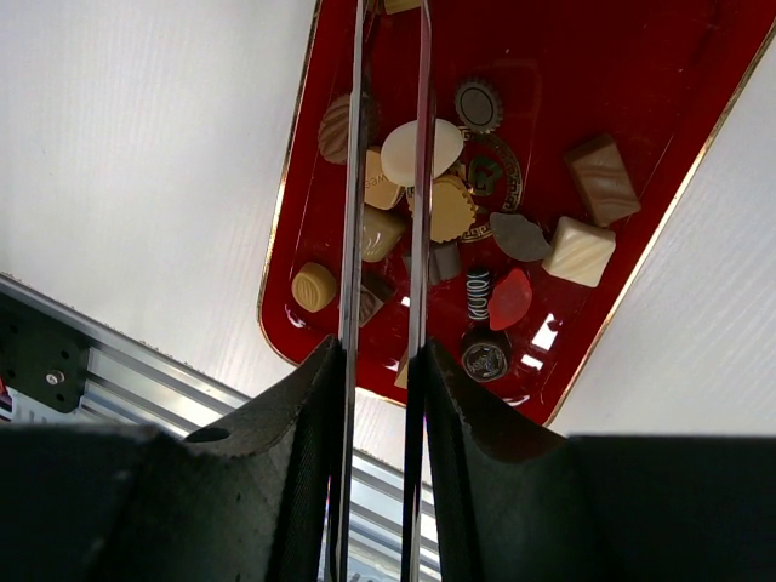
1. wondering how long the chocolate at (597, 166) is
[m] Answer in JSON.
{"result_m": 0.04}
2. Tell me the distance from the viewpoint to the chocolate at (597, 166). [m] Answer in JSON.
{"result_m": 0.20}
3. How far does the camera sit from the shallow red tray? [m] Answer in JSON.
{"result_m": 0.19}
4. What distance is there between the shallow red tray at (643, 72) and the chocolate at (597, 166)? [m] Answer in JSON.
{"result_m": 0.04}
